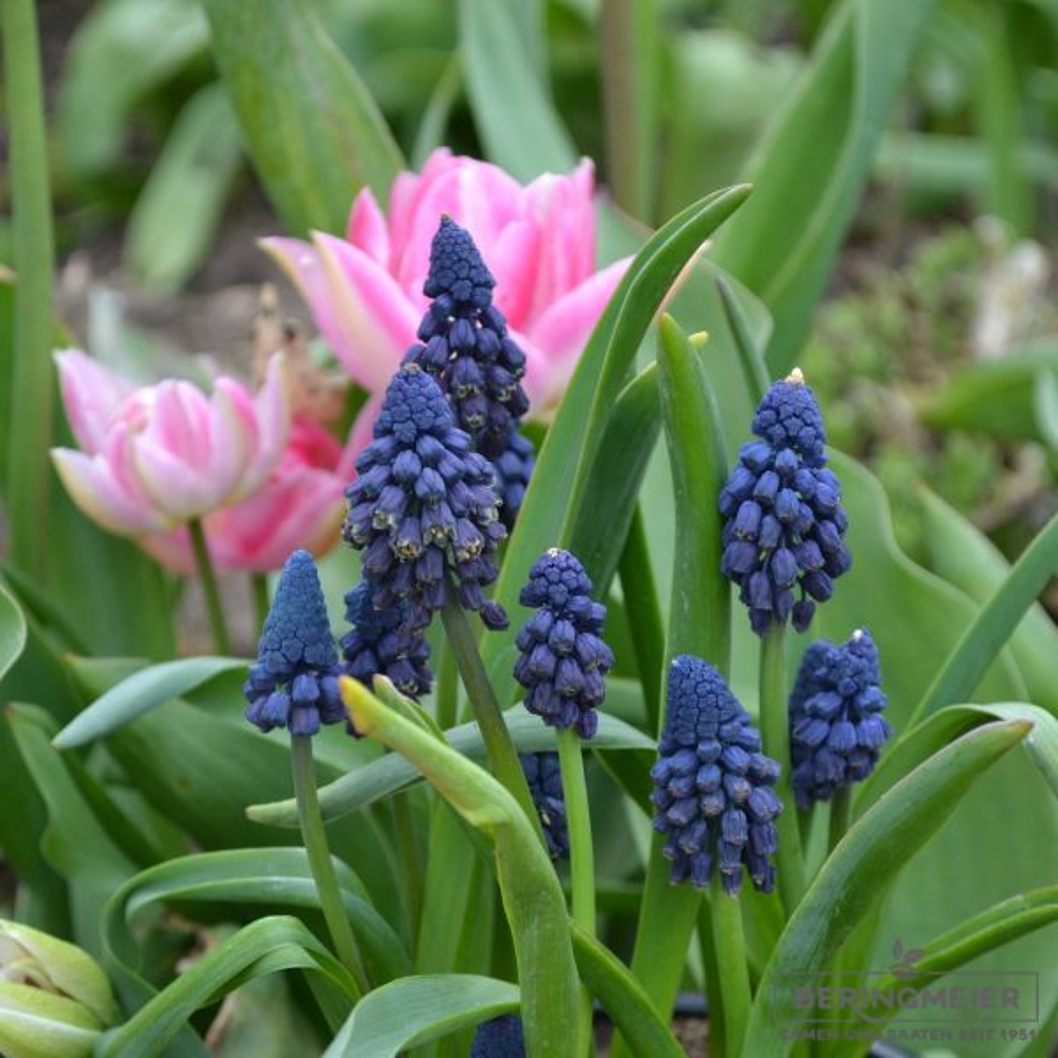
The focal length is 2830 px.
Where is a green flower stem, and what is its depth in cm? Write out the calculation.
Position in the image: (782, 753)
Edge pixels: (771, 626), (792, 912)
Span in the image = sqrt((792 - 771)**2 + (912 - 626)**2) = 287 px
Actual span ~ 6.1 cm
Distance = focal length * actual span / span in the image = 2830 * 6.1 / 287 = 60.1 cm
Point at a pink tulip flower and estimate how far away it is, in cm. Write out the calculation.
Position in the image: (506, 242)
Edge pixels: (291, 277), (626, 260)
Span in the image = sqrt((626 - 291)**2 + (277 - 260)**2) = 335 px
Actual span ~ 8.1 cm
Distance = focal length * actual span / span in the image = 2830 * 8.1 / 335 = 68.4 cm
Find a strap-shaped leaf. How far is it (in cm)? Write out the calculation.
Position in the image: (868, 871)
Edge pixels: (745, 1051), (1013, 720)
Span in the image = sqrt((1013 - 745)**2 + (1051 - 720)**2) = 426 px
Actual span ~ 8.5 cm
Distance = focal length * actual span / span in the image = 2830 * 8.5 / 426 = 56.5 cm
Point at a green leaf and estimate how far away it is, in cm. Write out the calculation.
Position in the image: (596, 402)
Edge pixels: (487, 663), (720, 191)
Span in the image = sqrt((720 - 487)**2 + (663 - 191)**2) = 526 px
Actual span ~ 11.4 cm
Distance = focal length * actual span / span in the image = 2830 * 11.4 / 526 = 61.3 cm
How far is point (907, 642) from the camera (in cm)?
74.0
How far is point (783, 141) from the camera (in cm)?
84.7
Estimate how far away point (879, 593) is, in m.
0.742
